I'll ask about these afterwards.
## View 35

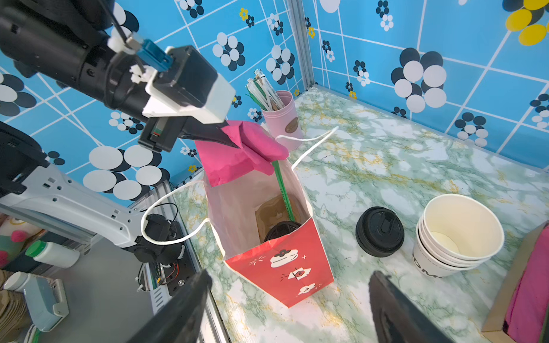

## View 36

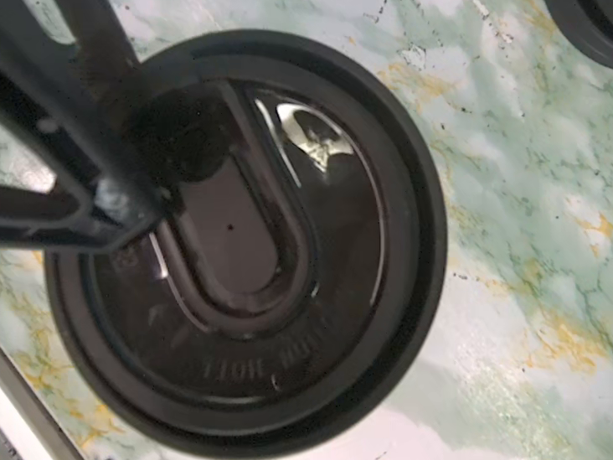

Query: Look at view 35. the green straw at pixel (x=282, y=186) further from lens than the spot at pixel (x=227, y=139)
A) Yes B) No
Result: A) Yes
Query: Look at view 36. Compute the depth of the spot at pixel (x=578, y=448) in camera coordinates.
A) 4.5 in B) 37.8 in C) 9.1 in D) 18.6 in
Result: C) 9.1 in
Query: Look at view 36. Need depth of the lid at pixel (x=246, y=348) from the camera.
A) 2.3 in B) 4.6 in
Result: B) 4.6 in
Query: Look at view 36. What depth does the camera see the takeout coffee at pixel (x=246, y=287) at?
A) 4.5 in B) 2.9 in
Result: A) 4.5 in
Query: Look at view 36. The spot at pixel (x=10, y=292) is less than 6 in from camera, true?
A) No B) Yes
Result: A) No
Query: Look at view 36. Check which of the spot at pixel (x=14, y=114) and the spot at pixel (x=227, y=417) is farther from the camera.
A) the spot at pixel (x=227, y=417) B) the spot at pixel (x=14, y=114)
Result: A) the spot at pixel (x=227, y=417)
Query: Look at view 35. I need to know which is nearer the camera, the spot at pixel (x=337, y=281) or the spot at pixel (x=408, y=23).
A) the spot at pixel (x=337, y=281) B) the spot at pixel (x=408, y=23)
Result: A) the spot at pixel (x=337, y=281)
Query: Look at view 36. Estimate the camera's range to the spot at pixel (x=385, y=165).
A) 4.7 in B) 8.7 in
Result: A) 4.7 in
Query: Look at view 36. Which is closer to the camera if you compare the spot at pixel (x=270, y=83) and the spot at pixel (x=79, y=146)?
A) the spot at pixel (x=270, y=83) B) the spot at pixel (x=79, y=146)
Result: B) the spot at pixel (x=79, y=146)
